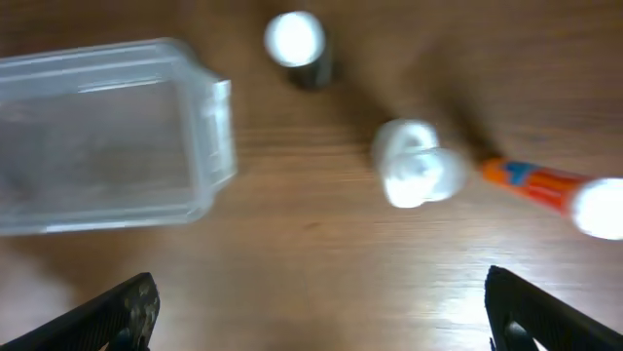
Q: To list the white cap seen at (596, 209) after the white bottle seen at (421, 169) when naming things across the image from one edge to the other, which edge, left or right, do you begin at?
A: left
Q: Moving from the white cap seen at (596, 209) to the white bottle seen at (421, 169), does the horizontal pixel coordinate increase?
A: no
